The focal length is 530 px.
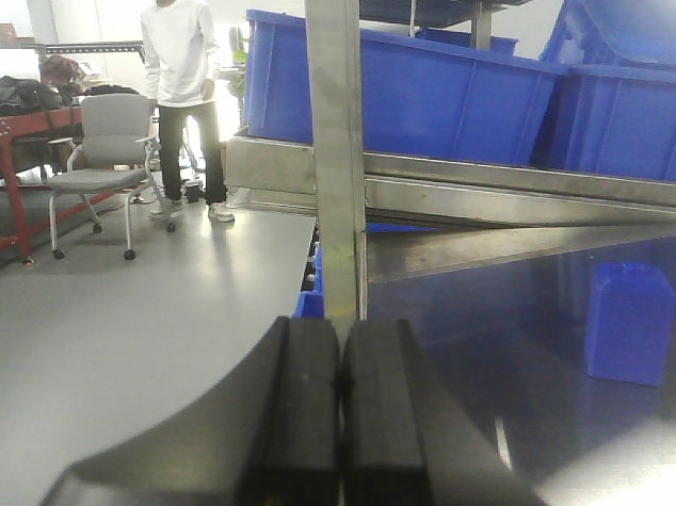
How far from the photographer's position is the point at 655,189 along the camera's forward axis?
739 millimetres

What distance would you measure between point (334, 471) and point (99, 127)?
10.711 ft

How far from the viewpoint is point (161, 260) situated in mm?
2665

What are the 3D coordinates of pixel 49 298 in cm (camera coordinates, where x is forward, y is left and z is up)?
(229.0, 125.3, -19.9)

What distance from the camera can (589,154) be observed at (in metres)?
0.758

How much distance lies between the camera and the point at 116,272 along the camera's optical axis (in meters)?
2.553

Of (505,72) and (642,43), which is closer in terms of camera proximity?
(505,72)

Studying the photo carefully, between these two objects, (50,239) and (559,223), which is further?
(50,239)

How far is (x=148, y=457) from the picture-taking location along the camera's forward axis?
0.217 feet

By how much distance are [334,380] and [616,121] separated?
78.1 centimetres

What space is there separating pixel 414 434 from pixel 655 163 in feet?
2.707

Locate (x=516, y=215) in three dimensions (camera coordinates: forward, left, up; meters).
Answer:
(0.717, -0.241, 0.051)

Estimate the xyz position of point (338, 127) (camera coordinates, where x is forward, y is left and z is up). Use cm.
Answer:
(65.2, -0.1, 15.7)

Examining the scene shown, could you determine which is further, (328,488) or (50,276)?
(50,276)

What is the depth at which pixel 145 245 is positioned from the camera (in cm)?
291.1

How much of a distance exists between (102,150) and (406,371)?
3.170 m

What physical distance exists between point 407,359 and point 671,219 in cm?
76.6

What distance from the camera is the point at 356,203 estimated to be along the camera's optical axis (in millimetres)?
686

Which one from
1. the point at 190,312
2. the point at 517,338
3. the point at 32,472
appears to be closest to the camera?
the point at 517,338

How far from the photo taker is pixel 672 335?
1.413 feet

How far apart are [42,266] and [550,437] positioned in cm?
288.6

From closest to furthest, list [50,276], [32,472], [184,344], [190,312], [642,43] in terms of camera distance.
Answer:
1. [642,43]
2. [32,472]
3. [184,344]
4. [190,312]
5. [50,276]

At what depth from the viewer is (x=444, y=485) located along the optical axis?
6.6 centimetres
